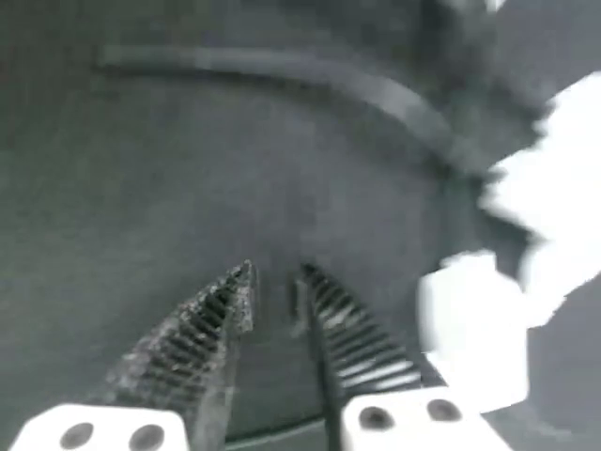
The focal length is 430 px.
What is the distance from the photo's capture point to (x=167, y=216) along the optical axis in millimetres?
130

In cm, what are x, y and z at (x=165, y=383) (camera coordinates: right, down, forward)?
(-2.6, 3.3, 8.5)

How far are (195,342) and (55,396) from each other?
0.231 ft

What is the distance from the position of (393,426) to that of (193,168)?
0.088 metres

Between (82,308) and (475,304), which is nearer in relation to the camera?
(82,308)

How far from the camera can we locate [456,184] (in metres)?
0.159

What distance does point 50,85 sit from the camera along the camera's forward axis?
0.110m

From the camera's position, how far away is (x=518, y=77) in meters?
0.153

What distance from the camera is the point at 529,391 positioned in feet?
0.678

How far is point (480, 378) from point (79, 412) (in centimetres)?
13.8

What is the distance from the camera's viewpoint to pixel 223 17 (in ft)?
0.386

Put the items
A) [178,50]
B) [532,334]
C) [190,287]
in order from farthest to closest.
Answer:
1. [532,334]
2. [190,287]
3. [178,50]

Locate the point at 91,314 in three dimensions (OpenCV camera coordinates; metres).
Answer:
(-0.062, 0.029, 0.131)

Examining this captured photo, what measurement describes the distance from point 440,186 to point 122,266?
11.2 cm

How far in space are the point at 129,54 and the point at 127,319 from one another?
0.079 metres

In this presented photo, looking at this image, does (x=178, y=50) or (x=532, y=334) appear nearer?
(x=178, y=50)

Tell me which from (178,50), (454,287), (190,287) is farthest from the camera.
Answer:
(454,287)

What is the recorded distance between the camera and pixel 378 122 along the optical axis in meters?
0.142

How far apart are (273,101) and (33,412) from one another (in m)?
0.122

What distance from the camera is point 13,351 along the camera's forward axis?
12.7 centimetres

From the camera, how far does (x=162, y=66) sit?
117 mm

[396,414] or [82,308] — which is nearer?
[396,414]

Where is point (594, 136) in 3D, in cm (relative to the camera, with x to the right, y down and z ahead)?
(11.1, -3.1, 15.8)
